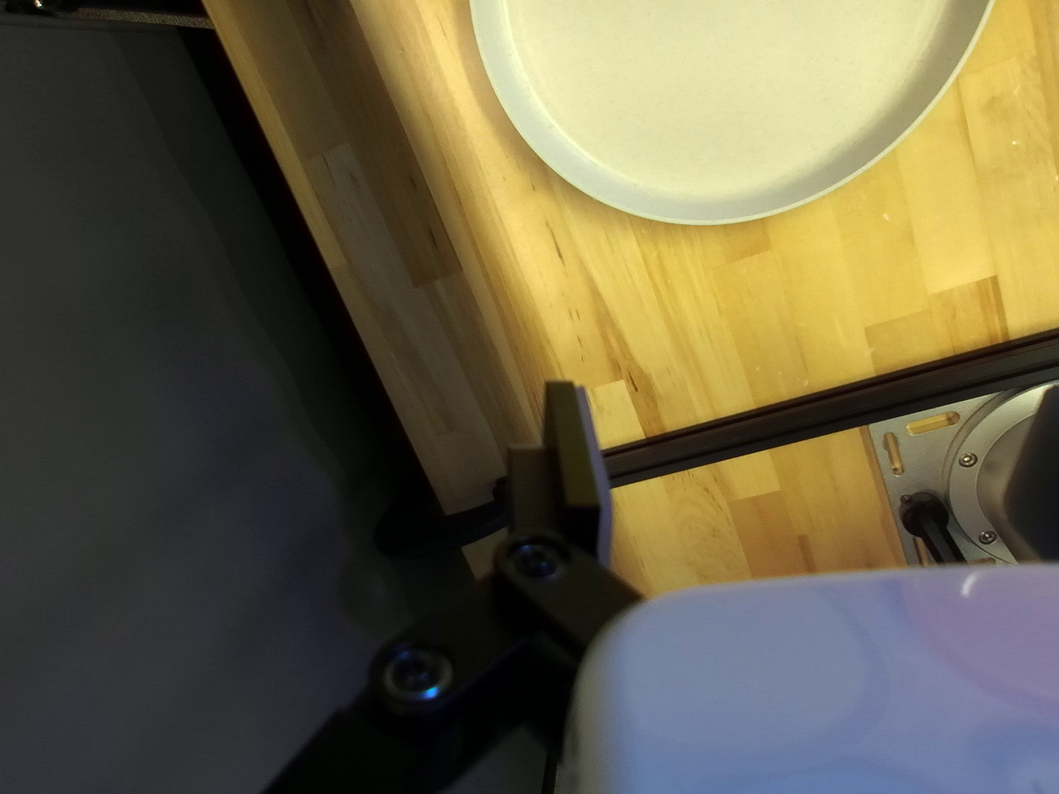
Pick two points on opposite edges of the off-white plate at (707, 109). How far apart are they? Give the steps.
True span: about 21.4 cm
Opposite edges: (507, 112), (926, 112)
Apparent span = 926 - 507 = 419 px
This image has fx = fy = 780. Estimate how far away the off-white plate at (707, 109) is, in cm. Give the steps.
Depth = focal length * true span / apparent span = 780 * 21.4 / 419 = 39.8 cm
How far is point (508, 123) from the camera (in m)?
0.444
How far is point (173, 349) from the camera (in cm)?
50.8
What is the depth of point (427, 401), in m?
0.526
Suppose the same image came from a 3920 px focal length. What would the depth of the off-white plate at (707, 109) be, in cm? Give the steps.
Depth = focal length * true span / apparent span = 3920 * 21.4 / 419 = 200.2 cm
